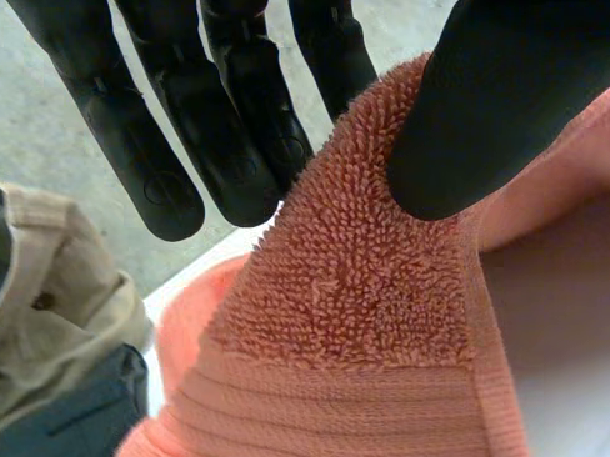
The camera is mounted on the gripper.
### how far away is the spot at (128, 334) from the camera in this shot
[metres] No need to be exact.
0.45 m.

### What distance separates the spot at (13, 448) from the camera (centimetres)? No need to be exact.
32 cm.

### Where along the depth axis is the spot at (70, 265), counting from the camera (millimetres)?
430 mm.

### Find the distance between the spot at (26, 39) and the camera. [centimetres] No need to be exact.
55 cm.

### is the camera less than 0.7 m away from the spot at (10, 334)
Yes.

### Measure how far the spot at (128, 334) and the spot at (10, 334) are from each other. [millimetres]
103 mm.

